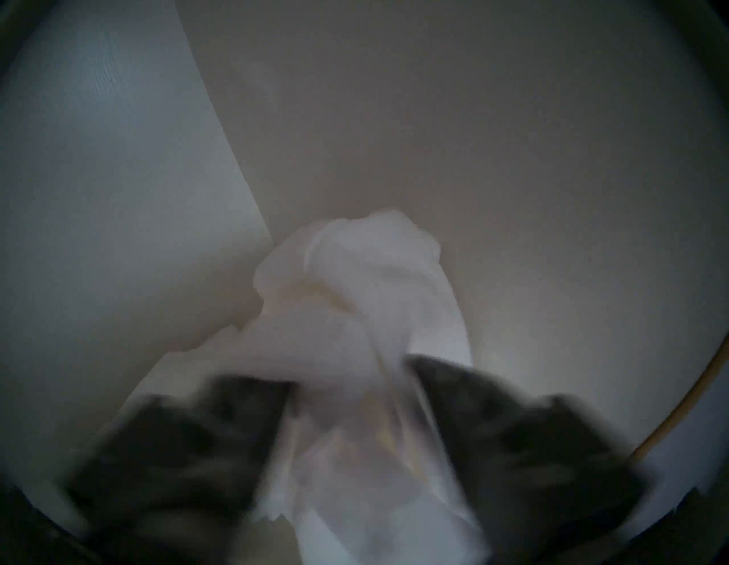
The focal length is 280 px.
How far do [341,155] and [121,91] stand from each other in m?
0.328

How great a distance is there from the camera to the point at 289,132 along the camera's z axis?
245mm

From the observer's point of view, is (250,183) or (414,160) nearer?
(414,160)

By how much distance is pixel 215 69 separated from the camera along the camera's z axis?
0.929ft

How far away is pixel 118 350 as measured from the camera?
37.0 centimetres

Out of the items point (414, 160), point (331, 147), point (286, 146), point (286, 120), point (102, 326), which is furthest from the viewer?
point (102, 326)

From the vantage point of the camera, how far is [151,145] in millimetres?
321

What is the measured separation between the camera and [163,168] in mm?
340

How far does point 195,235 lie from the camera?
39.7 cm

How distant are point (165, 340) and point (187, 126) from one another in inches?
12.86

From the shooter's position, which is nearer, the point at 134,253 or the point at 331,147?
the point at 331,147

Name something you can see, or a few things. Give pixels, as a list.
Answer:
- white garment [354,307]

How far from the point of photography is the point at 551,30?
0.075 meters

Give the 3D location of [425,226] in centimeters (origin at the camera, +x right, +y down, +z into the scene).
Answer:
(4.3, -3.5, 18.2)

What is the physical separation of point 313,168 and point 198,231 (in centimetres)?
25.3

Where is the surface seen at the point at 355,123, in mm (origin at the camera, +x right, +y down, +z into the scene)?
(-3, -103, 177)

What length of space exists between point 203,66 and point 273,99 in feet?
0.583

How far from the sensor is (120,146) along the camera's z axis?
0.973 ft
